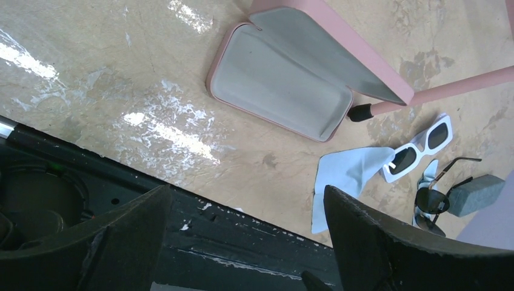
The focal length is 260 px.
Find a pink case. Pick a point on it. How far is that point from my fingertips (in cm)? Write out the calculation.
Where the fingertips would meet: at (246, 190), depth ≈ 14.8 cm
Pink case: at (295, 60), depth ≈ 25.9 cm
Ahead = object depth - fingertip depth = 25.9 - 14.8 = 11.1 cm
Right of the fingertips ≈ 4.2 cm
Down from the fingertips ≈ -11.1 cm
Distance = sqrt(ahead^2 + right^2 + down^2) = sqrt(11.1^2 + 4.2^2 + (-11.1)^2) = 16.2 cm
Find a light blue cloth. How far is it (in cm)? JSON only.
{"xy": [348, 167], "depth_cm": 36.4}
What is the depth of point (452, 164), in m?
0.499
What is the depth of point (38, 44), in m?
0.169
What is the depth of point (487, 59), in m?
0.416
